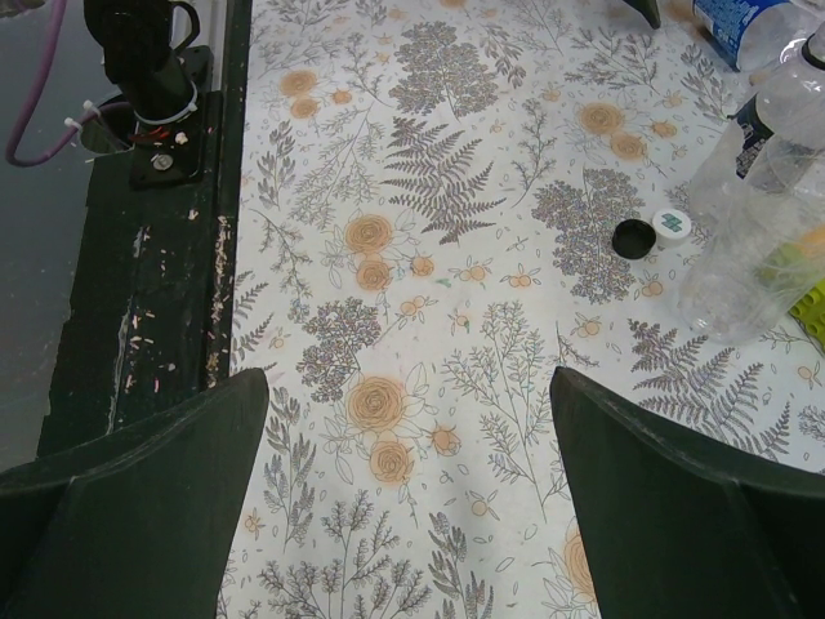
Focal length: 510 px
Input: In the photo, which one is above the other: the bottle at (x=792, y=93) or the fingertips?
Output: The bottle at (x=792, y=93).
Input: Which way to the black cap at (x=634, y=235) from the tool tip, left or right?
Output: Right.
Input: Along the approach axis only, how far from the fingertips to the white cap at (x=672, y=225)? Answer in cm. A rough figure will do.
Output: 22 cm.
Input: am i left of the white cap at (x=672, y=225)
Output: Yes.
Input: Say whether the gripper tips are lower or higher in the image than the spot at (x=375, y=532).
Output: Higher.
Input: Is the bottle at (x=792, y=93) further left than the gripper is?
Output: No.
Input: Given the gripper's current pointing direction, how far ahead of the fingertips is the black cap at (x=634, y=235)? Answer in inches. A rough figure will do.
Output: 8 in.
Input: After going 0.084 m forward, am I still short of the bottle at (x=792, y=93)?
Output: Yes.
